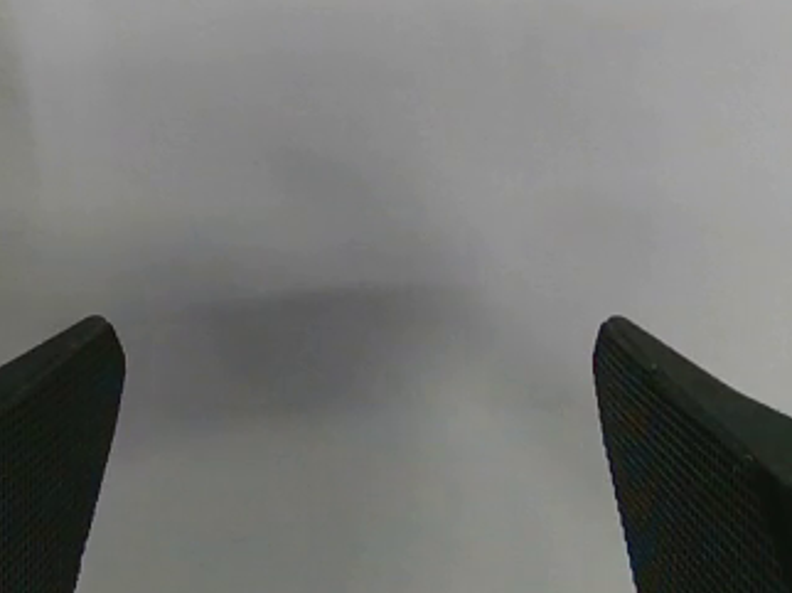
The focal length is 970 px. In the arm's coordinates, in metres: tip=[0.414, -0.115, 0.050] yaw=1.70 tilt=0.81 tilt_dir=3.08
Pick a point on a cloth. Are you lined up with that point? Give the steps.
Cloth: pixel (355, 8)
Going straight down, the gripper lands at: (324, 303)
Error right in the image ≈ 0.006 m
Error up in the image ≈ 0.055 m
Image right, in the arm's axes = (cos(yaw), sin(yaw)) = (cos(1.70), sin(1.70)) = (-0.129, 0.992)
Image up, in the arm's axes = (-sin(yaw), cos(yaw)) = (-0.992, -0.129)
Move = error right × image right + error up × image up = 0.006 × (-0.129, 0.992) + 0.055 × (-0.992, -0.129) = (-0.055, -0.001) m
New position = tip + move = (0.414, -0.115) + (-0.055, -0.001) = (0.359, -0.116) m
Distance to move = √((-0.055)² + (-0.001)²) = 0.055 m
Lined up (within 0.02 m)? 0.055 ≥ 0.02, so no
